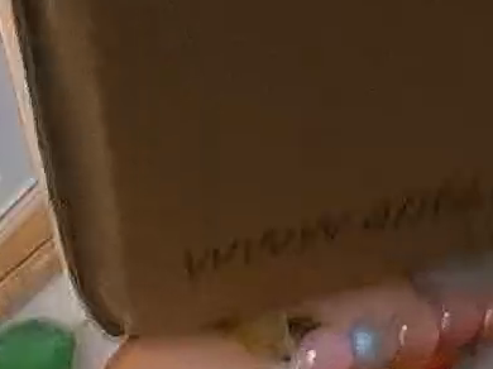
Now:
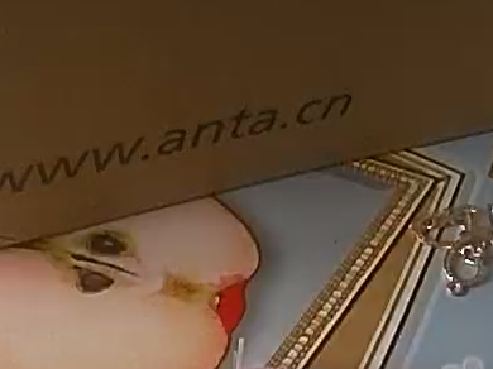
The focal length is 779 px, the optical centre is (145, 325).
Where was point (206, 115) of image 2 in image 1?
[415, 188]
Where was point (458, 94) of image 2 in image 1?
out of view
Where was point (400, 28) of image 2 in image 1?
out of view
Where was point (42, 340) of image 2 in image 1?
out of view
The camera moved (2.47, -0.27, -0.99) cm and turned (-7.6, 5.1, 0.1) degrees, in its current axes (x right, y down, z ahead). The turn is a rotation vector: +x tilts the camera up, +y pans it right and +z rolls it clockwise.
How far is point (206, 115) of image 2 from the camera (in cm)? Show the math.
In image 1: (415, 188)
Lens distortion: too large to triangulate
Depth ≈ 13.9 cm
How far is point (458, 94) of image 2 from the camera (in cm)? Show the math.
In image 1: out of view, so can't triangulate
Depth ≈ 15.3 cm
